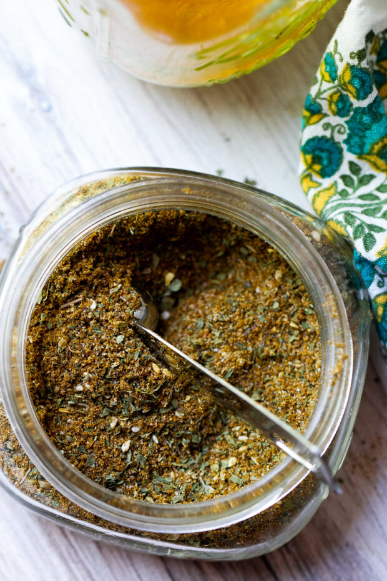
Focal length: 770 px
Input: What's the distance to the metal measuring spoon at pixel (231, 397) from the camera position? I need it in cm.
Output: Its depth is about 18.0 centimetres.
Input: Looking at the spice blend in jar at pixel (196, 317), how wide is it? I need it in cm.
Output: It's about 7.9 centimetres across.
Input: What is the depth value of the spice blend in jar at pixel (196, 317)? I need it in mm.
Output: Approximately 197 millimetres.
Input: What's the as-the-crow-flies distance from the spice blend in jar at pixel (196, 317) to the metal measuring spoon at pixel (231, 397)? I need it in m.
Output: My estimate is 0.026 metres.
